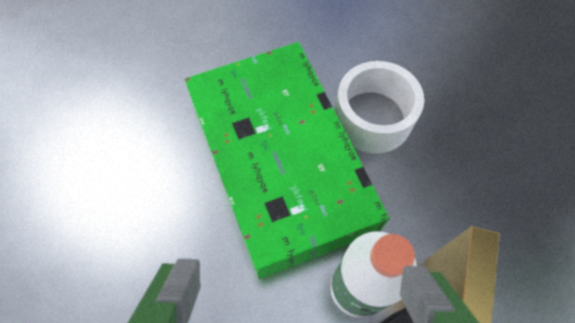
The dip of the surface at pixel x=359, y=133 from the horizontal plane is 90 degrees.
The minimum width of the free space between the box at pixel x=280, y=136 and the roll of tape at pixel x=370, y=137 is 1 centimeter.
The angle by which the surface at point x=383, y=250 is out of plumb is 90 degrees.
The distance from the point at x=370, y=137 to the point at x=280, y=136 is 10 centimeters.
